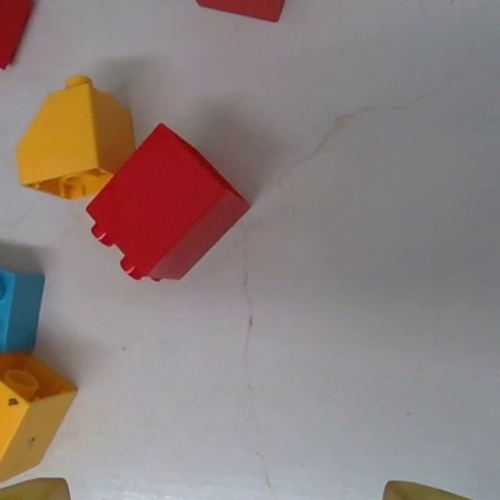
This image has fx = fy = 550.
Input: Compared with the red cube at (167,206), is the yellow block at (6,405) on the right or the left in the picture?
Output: left
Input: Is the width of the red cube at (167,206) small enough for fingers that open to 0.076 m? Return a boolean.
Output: true
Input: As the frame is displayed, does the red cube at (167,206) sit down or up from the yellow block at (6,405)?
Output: up
